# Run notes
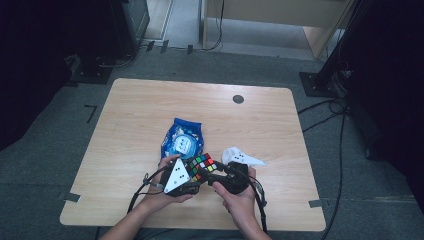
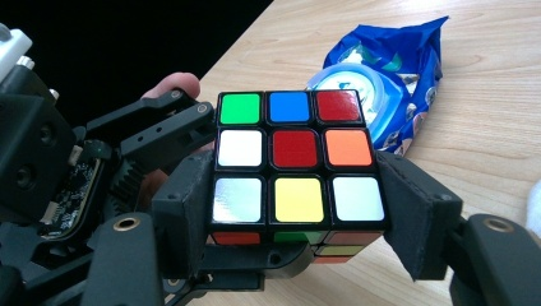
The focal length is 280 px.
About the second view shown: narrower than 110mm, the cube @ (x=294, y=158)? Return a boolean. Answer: True
